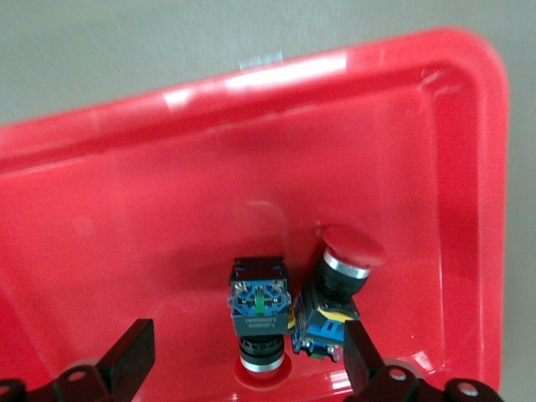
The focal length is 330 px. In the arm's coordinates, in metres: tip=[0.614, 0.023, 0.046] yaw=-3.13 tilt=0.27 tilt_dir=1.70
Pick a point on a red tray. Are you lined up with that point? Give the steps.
Red tray: pixel (135, 197)
Spot straight below the gripper: (251, 300)
Gap right in the picture ≈ -0.067 m
Gap up in the picture ≈ 0.054 m
Picture right, in the arm's axes = (cos(yaw), sin(yaw)) = (cos(-3.13), sin(-3.13)) = (-1.000, -0.012)
Picture up, in the arm's axes = (-sin(yaw), cos(yaw)) = (0.012, -1.000)
Move = gap right · picture right + gap up · picture up = -0.067 · (-1.000, -0.012) + 0.054 · (0.012, -1.000) = (0.068, -0.053) m
Target = tip + move = (0.614, 0.023) + (0.068, -0.053) = (0.682, -0.030) m
Length of the move = √(0.068² + (-0.053)²) = 0.086 m
Lined up (within 0.02 m)? 0.086 ≥ 0.02, so no
